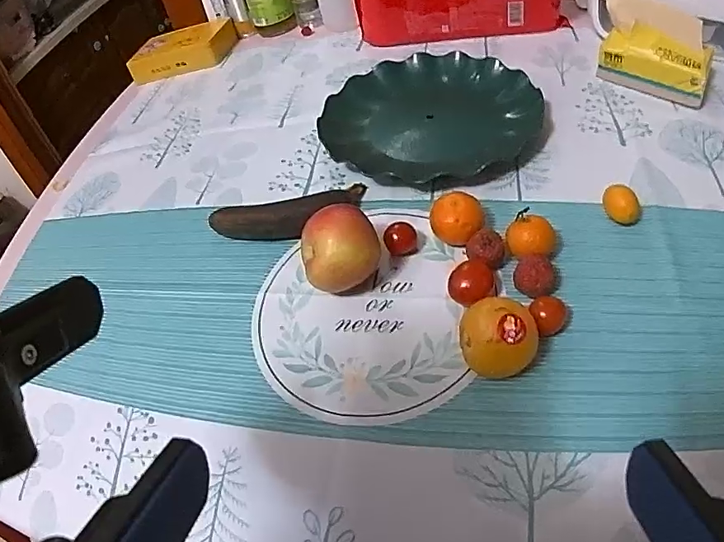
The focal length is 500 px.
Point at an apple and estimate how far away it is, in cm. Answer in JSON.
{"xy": [340, 240], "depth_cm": 36.5}
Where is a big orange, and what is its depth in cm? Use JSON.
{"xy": [454, 215], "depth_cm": 39.7}
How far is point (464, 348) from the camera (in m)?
0.329
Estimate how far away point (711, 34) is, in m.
0.539
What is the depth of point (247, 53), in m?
0.716
